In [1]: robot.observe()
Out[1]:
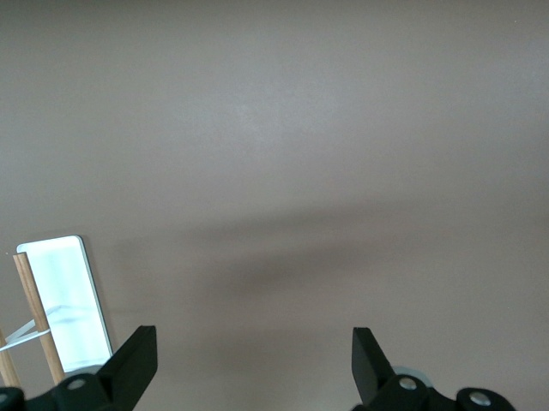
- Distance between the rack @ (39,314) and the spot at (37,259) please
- 0.129 m.
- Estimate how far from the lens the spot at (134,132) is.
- 0.527 m.
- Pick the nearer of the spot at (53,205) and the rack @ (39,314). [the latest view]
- The rack @ (39,314).
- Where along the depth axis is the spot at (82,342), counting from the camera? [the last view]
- 0.578 m.
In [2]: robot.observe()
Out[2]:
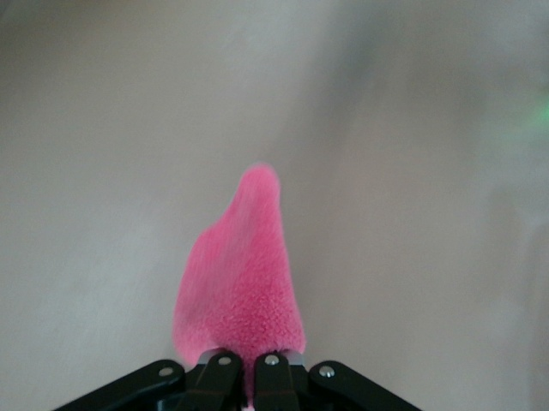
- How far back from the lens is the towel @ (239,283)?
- 0.144 m.
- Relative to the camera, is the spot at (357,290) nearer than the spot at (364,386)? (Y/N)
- N.
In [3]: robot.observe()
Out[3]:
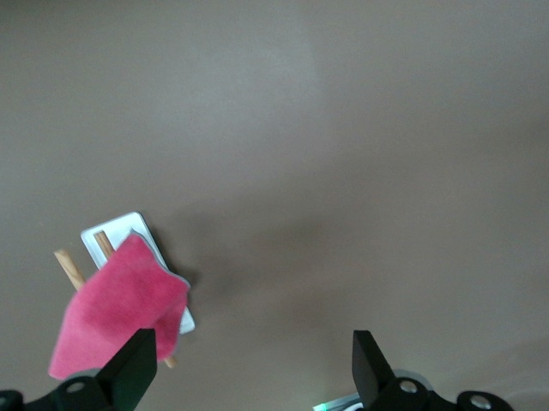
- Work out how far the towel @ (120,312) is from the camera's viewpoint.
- 0.472 m.
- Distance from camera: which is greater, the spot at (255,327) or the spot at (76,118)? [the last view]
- The spot at (255,327).
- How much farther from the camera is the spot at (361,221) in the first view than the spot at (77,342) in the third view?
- 0.108 m.
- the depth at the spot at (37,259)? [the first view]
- 0.555 m.
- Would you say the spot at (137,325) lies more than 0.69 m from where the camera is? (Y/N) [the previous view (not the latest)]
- N.
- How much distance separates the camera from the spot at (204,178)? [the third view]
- 0.556 m.
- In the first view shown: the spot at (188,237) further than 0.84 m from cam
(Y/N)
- N.
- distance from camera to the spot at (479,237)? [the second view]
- 0.550 m.
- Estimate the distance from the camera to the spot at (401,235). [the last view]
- 0.610 m.
